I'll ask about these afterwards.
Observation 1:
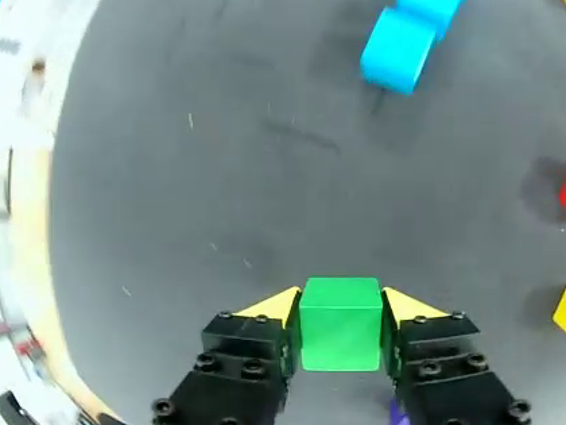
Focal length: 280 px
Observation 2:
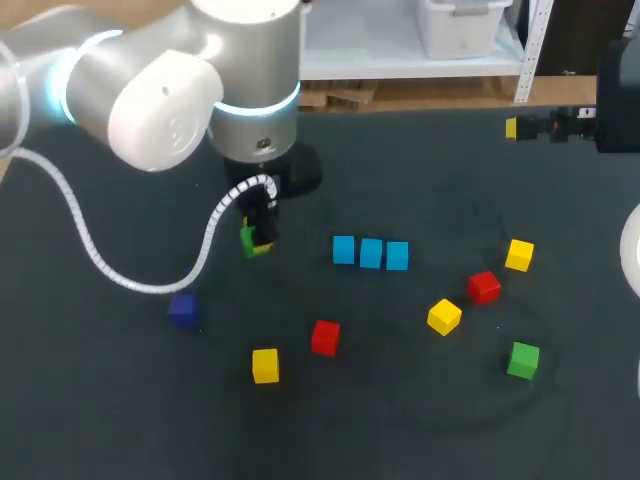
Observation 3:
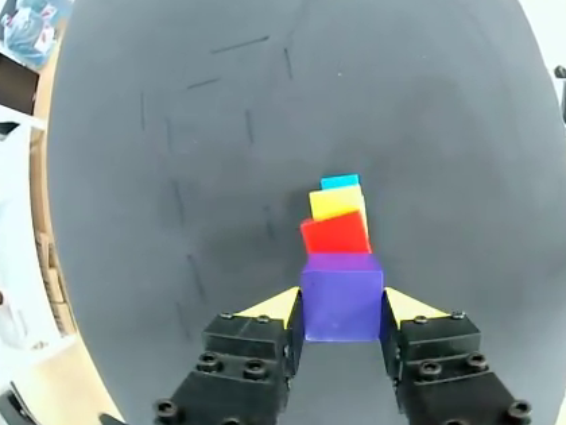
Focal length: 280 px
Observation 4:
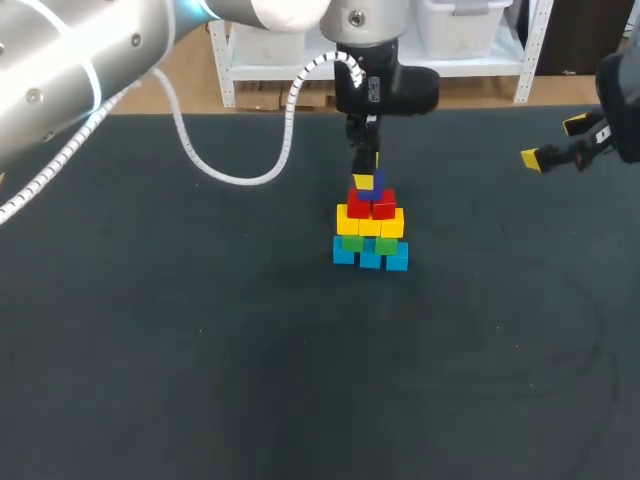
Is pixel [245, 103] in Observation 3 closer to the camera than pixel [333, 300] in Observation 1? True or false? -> false
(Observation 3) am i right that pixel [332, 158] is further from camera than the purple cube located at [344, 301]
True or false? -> true
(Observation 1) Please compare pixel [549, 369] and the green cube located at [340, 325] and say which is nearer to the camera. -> the green cube located at [340, 325]
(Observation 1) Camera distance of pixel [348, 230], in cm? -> roughly 16.4 centimetres
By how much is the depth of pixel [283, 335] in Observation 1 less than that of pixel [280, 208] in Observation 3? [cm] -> 16.9 centimetres
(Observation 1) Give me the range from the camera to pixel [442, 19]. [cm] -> roughly 10.3 centimetres
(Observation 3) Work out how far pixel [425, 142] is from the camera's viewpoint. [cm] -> roughly 23.7 centimetres
